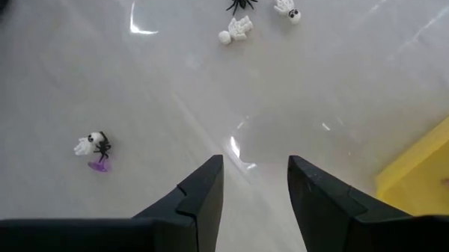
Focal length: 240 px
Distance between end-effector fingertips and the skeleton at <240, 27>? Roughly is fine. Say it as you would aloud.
seven inches

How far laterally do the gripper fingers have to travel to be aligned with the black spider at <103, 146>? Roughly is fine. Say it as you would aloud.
left by six inches

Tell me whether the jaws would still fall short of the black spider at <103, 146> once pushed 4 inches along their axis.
yes

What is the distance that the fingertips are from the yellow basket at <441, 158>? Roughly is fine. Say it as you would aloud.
seven inches

